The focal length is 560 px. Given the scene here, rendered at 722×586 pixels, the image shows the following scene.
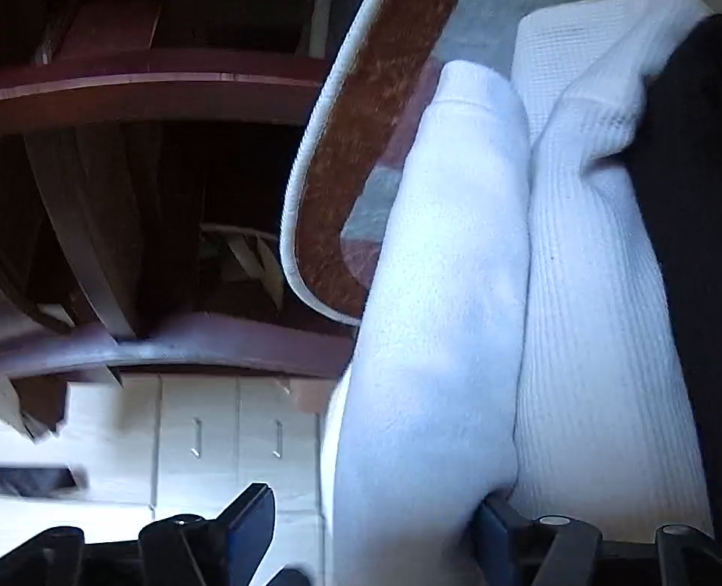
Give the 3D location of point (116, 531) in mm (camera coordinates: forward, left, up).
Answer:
(1282, 640, -601)

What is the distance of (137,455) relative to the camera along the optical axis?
1.394m

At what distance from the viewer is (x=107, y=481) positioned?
1.343 meters

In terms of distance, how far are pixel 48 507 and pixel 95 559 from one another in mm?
1522

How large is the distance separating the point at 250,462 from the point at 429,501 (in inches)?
55.37

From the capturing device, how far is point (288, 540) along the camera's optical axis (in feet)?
4.385

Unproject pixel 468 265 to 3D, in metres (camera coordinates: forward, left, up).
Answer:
(0.135, -0.026, 0.007)

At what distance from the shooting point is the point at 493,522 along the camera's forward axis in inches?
4.13

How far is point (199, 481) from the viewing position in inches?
54.74

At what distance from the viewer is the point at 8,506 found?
4.099ft

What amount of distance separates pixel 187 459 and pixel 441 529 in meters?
1.430

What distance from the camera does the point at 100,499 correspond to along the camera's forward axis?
4.320 ft

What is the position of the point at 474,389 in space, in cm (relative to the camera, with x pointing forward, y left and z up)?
(12.9, -2.6, -2.2)

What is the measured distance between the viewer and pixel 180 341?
0.502 metres

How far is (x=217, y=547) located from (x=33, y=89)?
201 mm

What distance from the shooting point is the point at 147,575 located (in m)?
0.072
